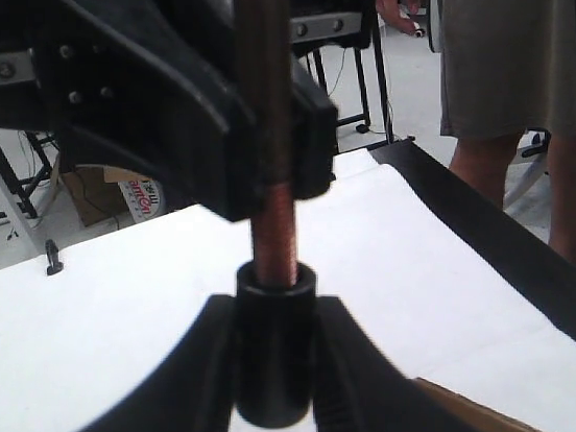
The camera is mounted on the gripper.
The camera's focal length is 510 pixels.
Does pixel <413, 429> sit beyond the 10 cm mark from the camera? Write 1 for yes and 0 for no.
0
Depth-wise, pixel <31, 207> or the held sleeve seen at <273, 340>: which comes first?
The held sleeve seen at <273, 340>
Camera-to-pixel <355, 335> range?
9.8 cm
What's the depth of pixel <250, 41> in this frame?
8.3 cm
